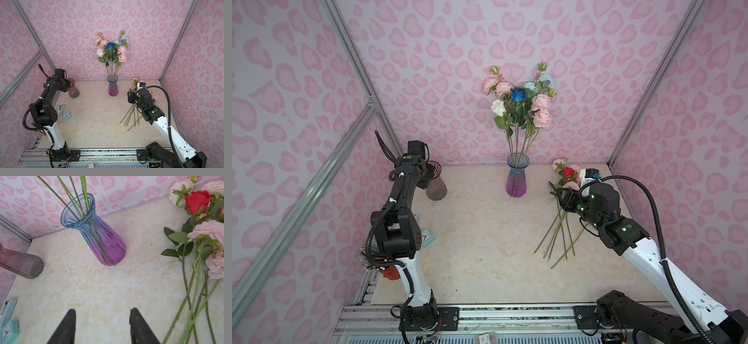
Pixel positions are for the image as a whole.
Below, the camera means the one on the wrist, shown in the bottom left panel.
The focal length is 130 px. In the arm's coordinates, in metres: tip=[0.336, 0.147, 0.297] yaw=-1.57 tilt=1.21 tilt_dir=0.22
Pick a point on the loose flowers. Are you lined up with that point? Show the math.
Loose flowers: pixel (211, 232)
Going straight down, the gripper lands at: (164, 341)
Gap right in the image ≈ 0.149 m
Gap up in the image ≈ 0.157 m
Image right, in the arm's axes = (cos(yaw), sin(yaw)) = (cos(-1.57), sin(-1.57)) = (0.001, -1.000)
Image up, in the arm's axes = (-sin(yaw), cos(yaw)) = (1.000, 0.001)
Move = gap right * image right + gap up * image up = 0.149 * (0.001, -1.000) + 0.157 * (1.000, 0.001) = (0.157, -0.149) m
Target = tip + move = (0.336, 0.147) + (0.157, -0.149) = (0.493, -0.002) m
Distance to move = sqrt(0.157^2 + (-0.149)^2) = 0.216 m
Lined up (within 0.02 m)? 0.216 >= 0.02, so no
